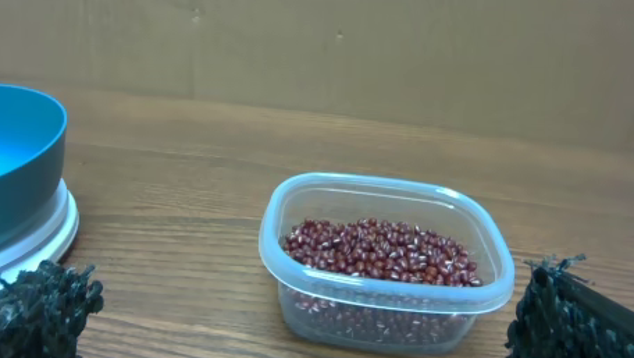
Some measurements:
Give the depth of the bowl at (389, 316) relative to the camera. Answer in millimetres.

Its depth is about 259 millimetres.

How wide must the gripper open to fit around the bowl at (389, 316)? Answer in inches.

Looks like 5.8 inches.

